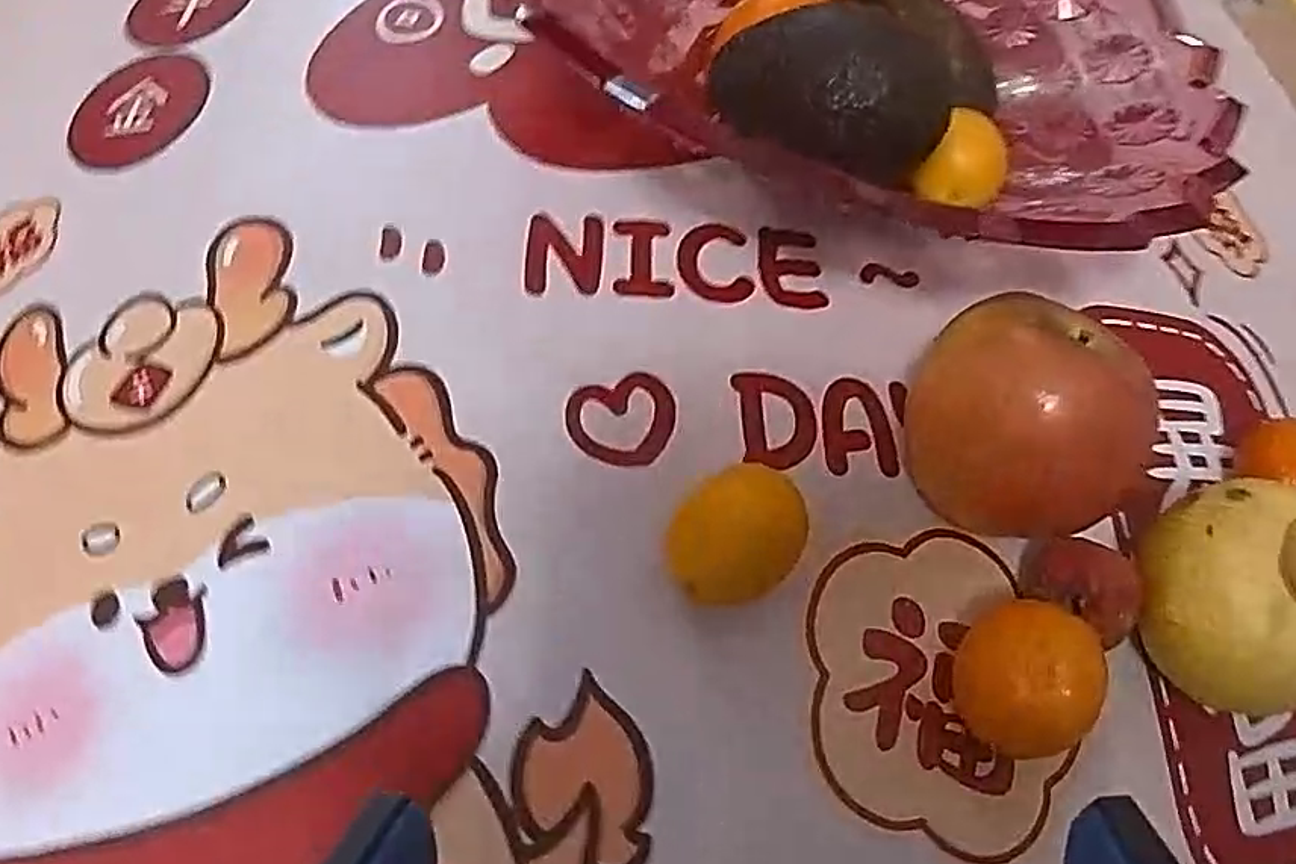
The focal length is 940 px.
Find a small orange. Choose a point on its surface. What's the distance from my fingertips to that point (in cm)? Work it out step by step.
Where the fingertips would meet: at (737, 807), depth ≈ 13.1 cm
Small orange: at (1027, 668), depth ≈ 21.5 cm
Ahead = object depth - fingertip depth = 21.5 - 13.1 = 8.4 cm
Right of the fingertips ≈ 6.9 cm
Down from the fingertips ≈ -1.0 cm
Distance = √(ahead² + right² + down²) = √(8.4² + 6.9² + (-1.0)²) = 10.9 cm
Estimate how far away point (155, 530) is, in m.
0.206
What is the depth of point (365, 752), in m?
0.201
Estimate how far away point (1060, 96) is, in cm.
31.7
